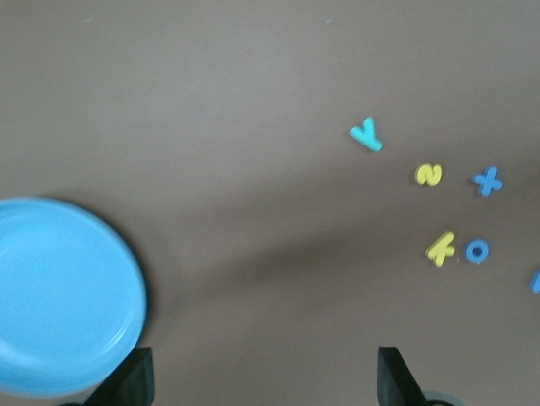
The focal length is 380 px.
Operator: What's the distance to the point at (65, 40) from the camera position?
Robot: roughly 13.9 in
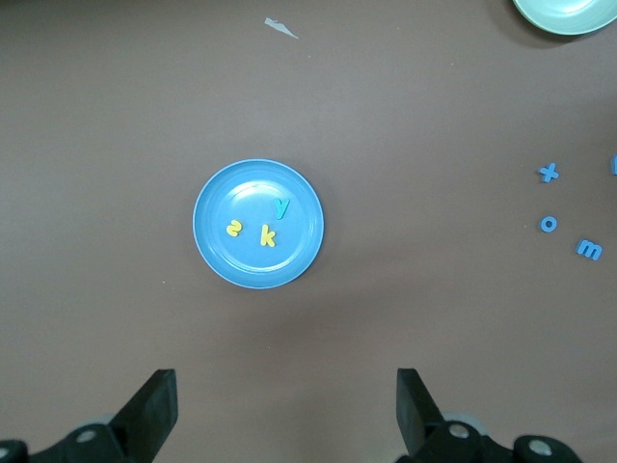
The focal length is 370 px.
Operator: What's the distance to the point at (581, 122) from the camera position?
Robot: roughly 22.5 in
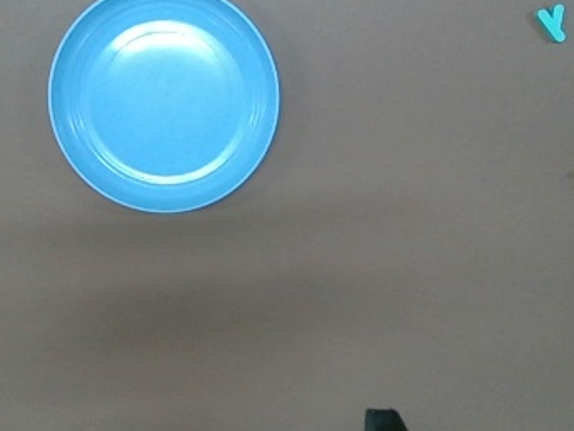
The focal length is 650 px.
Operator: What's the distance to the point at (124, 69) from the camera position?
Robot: roughly 21.5 in
